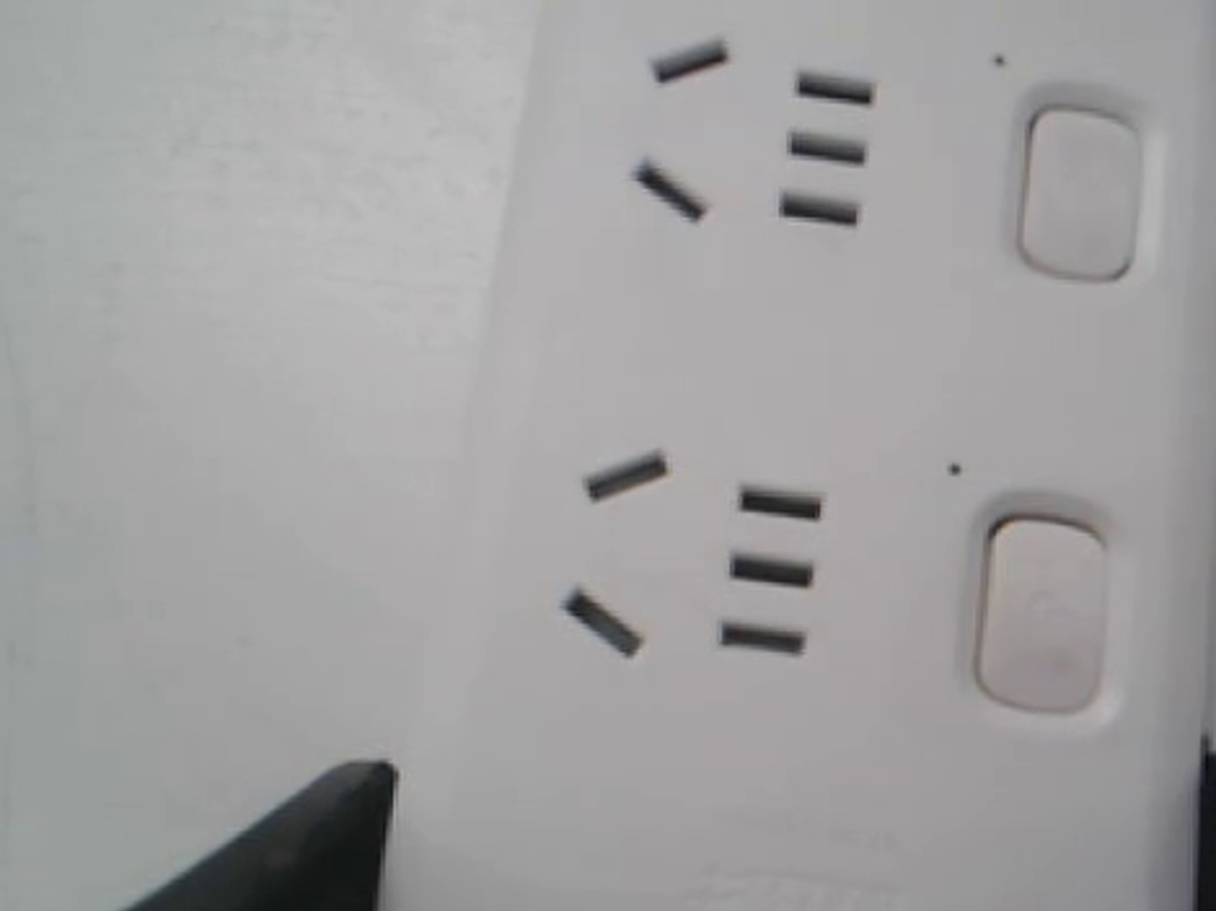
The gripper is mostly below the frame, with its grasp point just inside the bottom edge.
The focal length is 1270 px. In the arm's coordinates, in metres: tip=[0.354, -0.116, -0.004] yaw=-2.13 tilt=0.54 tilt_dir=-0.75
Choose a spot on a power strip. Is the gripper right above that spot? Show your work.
Power strip: pixel (790, 873)
Spot straight below the gripper: (799, 903)
Offset right in the picture ≈ -0.004 m
Offset up in the picture ≈ 0.004 m
Picture right, in the arm's axes = (cos(yaw), sin(yaw)) = (cos(-2.13), sin(-2.13)) = (-0.531, -0.848)
Picture up, in the arm's axes = (-sin(yaw), cos(yaw)) = (0.848, -0.531)
Move = offset right * picture right + offset up * picture up = -0.004 * (-0.531, -0.848) + 0.004 * (0.848, -0.531) = (0.006, 0.001) m
Goal = tip + move = (0.354, -0.116) + (0.006, 0.001) = (0.360, -0.115) m
Distance to move = sqrt(0.006^2 + 0.001^2) = 0.006 m
Lined up (within 0.02 m)? 0.006 < 0.02, so yes
